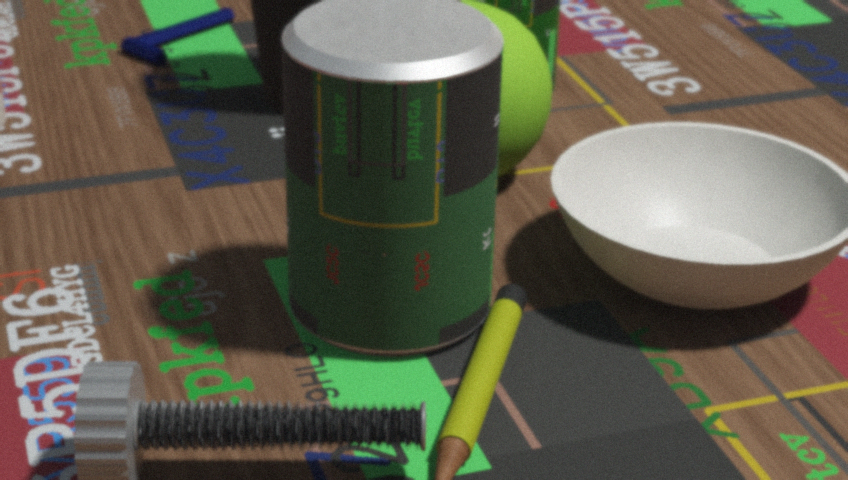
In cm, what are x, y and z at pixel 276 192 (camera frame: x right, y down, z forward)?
(-6.2, -2.0, 63.7)

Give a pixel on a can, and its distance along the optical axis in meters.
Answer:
(391, 171), 0.490 meters

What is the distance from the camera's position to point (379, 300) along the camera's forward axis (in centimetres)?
51.4

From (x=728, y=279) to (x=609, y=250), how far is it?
43 mm

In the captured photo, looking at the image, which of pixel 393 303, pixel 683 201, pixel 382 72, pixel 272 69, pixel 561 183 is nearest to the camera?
pixel 382 72

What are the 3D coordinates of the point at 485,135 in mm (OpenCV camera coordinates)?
(20, -35, 503)

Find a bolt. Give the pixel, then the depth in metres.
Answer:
(141, 425), 0.453 metres

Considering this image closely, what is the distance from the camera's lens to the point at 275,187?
641 mm

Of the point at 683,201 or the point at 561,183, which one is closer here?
the point at 561,183

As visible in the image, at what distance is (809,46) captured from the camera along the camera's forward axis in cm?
79.4

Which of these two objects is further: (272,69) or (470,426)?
(272,69)

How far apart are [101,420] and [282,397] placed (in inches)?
3.18

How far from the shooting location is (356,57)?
480mm

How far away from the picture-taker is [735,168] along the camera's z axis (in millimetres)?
612

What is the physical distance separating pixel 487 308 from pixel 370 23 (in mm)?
112

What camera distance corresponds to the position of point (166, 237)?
60.1 cm

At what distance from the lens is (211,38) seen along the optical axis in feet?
2.582

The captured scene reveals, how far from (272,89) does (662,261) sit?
0.250 meters

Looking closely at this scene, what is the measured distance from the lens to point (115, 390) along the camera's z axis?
17.54 inches
